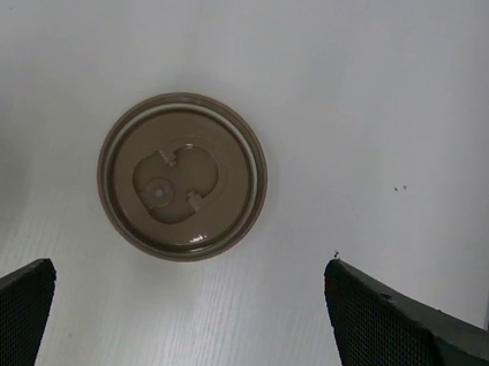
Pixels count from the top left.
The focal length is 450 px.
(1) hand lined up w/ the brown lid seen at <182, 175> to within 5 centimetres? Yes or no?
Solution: no
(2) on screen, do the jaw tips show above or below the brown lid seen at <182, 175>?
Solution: below
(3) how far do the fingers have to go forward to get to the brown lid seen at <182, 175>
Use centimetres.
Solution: 13.9 centimetres
